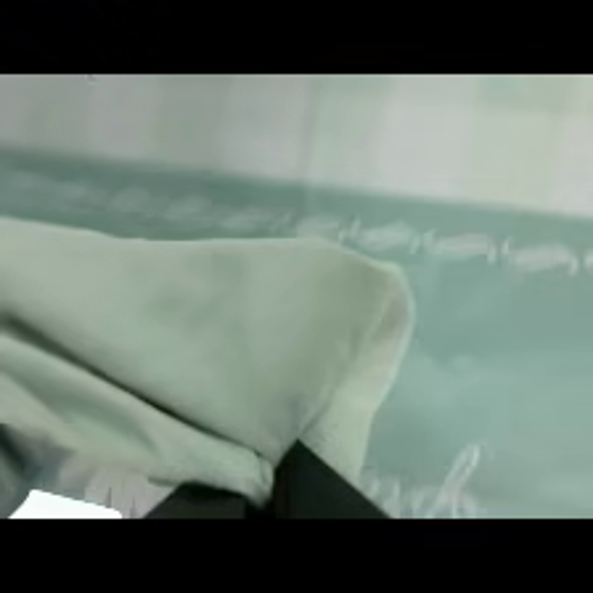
Input: Measure the straight-line distance from the point at (390, 157) to the point at (366, 189). (Unit: mm)
Output: 18
Input: What's the distance to the point at (390, 157) from the camera position (mm)?
Output: 293
Input: Camera distance of the point at (131, 128) (mm)?
Output: 330
Input: Quick one: depth of the point at (366, 189) (mm)?
Output: 299
Input: Checking: how far is the point at (432, 117) from my camera right now (mm)?
Output: 285
Input: Check whether the distance from the camera to the point at (178, 109) exceeds 700 millimetres. Reply YES or NO.
Output: NO.
Input: Looking at this photo, is the point at (78, 160) or the point at (575, 284) farther from where the picture was taken?
Output: point at (78, 160)
